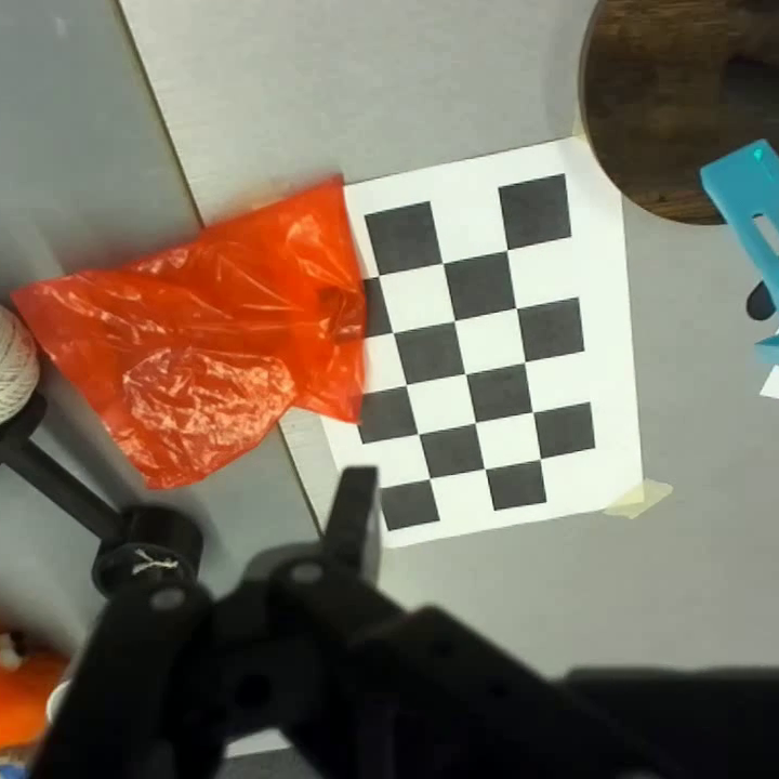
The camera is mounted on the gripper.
Input: What's the z-distance of the orange plastic bag from the camera?
[A] 225 mm [B] 106 mm [C] 481 mm [D] 1025 mm
Output: [C]
Input: Before I pick it up, is the orange plastic bag wider than 140 mm?
[A] No [B] Yes
Output: [B]
Input: What's the distance from my viewpoint to the checkerboard sheet?
[A] 522 mm [B] 868 mm
Output: [A]
Input: dist the orange plastic bag near [219, 335] to the checkerboard sheet near [487, 356]?
[A] 171 mm [B] 96 mm
Output: [A]
